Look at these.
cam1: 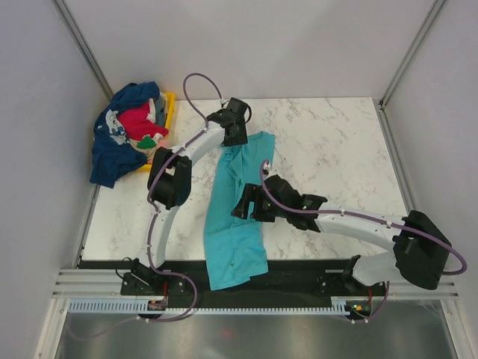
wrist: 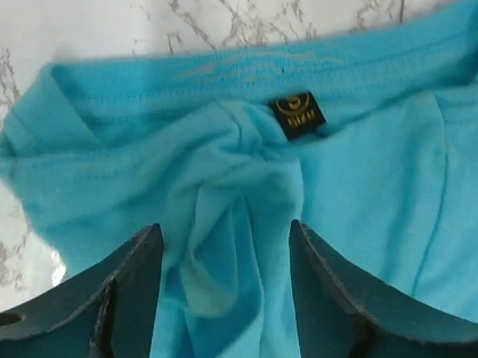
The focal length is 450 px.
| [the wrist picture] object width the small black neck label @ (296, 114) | 1.6 centimeters |
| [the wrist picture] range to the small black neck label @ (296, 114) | 17.1 centimeters |
